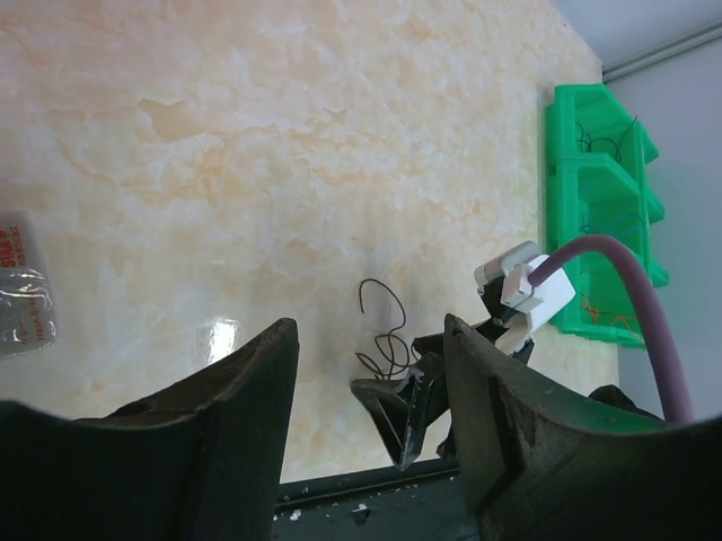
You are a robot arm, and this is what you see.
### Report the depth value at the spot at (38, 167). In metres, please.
About 0.242 m

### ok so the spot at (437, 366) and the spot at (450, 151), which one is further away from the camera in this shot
The spot at (450, 151)

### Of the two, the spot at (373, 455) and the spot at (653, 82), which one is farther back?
The spot at (653, 82)

